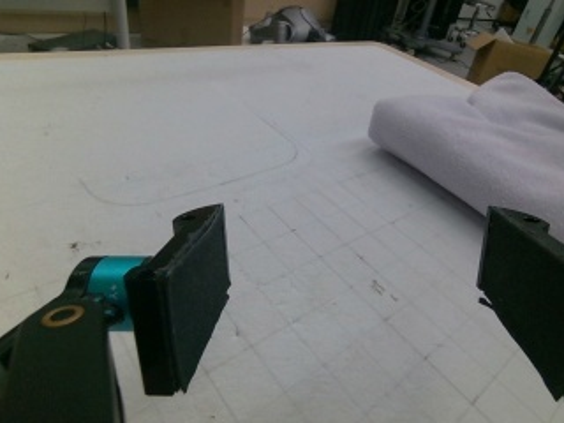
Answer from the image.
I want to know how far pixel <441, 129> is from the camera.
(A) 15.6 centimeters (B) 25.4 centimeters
B
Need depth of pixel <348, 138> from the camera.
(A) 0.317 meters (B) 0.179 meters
A
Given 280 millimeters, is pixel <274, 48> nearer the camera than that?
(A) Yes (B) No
B
